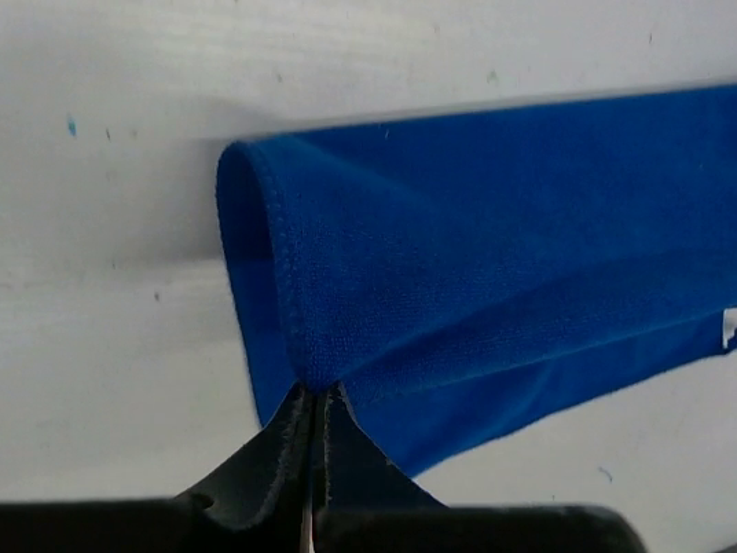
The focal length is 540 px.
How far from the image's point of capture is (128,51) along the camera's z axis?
16.6 centimetres

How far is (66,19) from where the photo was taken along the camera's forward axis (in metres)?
0.156

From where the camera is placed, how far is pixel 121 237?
0.183 m

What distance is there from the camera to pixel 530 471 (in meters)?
0.324

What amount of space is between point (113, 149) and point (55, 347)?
74mm

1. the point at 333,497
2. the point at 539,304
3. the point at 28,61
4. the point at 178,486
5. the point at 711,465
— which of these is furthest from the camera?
the point at 711,465

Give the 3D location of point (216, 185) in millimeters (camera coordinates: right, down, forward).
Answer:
(-54, -32, 189)

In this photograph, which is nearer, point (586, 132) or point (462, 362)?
point (462, 362)

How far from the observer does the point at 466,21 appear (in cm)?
20.9

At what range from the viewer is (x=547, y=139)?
0.751 ft

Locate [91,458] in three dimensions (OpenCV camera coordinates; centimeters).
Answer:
(-11.0, 7.2, 20.6)

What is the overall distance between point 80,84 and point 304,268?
0.092 m

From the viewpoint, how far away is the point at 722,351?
35.5 centimetres

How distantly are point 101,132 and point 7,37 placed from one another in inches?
1.35

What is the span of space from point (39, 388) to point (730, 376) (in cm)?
42.3

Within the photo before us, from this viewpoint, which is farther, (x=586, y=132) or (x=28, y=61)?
(x=586, y=132)

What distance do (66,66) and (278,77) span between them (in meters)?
0.066

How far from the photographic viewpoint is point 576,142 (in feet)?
0.767

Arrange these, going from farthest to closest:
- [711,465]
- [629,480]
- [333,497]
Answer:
[711,465] → [629,480] → [333,497]

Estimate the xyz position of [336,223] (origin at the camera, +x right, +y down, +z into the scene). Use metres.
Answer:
(-0.010, -0.016, 0.165)

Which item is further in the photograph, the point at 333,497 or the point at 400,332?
the point at 400,332

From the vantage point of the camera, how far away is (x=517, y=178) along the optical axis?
0.218 m

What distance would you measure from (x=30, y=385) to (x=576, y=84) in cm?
25.3
